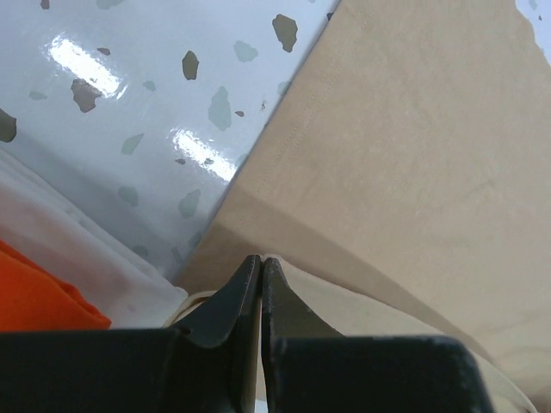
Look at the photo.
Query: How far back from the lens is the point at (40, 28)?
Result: 14.2cm
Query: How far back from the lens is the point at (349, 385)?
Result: 3.0cm
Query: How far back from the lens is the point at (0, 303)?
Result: 9.7cm
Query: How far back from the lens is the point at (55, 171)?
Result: 15.4cm
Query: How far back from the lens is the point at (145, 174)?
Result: 17.2cm
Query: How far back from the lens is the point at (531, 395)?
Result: 41.3cm
